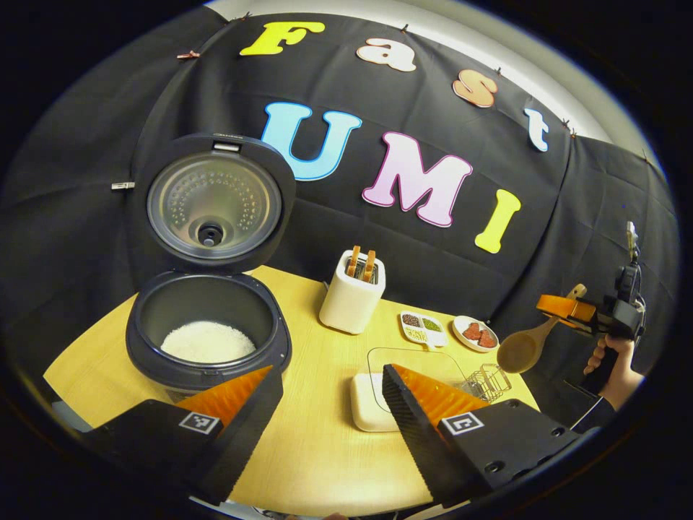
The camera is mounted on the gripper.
[INFO] 3D dist the surface at (223, 380) to the toaster at pixel (352, 292): 36 centimeters
[INFO] viewer distance to the rice cooker at pixel (206, 329): 35 centimeters
[INFO] Euclidean the surface at (363, 419)–the rice cooker at pixel (206, 329): 33 centimeters
[INFO] more remote of the surface at (363, 419) and the toaster at pixel (352, 292): the toaster at pixel (352, 292)
[INFO] Euclidean the surface at (250, 382)–the surface at (367, 383): 34 centimeters
[INFO] the surface at (250, 382)-the surface at (364, 151) closer to camera: the surface at (250, 382)
[INFO] viewer distance to the surface at (378, 224): 79 centimeters
[INFO] 3D dist the surface at (364, 151) to the surface at (279, 120): 32 centimeters
